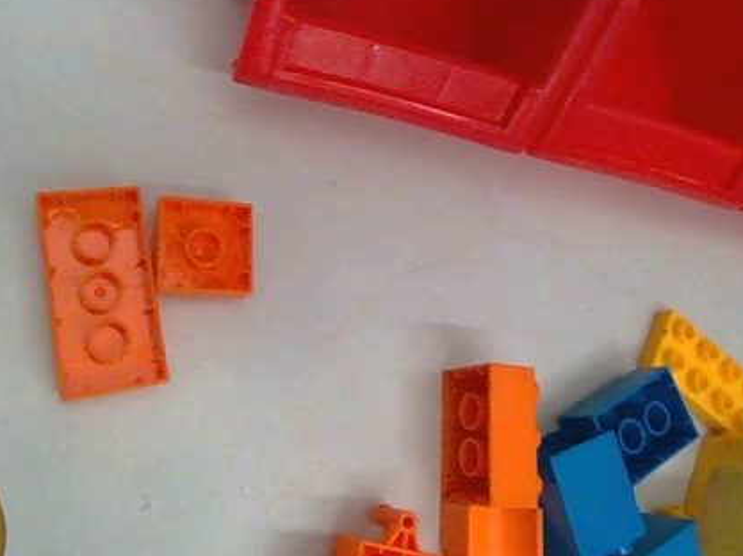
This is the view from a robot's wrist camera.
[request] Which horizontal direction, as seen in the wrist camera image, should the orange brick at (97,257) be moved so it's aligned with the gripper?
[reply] right
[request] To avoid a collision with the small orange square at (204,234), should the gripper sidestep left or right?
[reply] right
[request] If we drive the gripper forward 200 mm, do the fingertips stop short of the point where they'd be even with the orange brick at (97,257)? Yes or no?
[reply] No.
